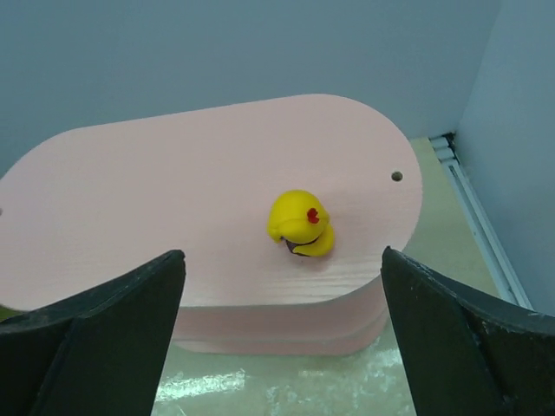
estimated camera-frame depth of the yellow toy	19.5 cm
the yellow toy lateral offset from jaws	1.0 cm to the right
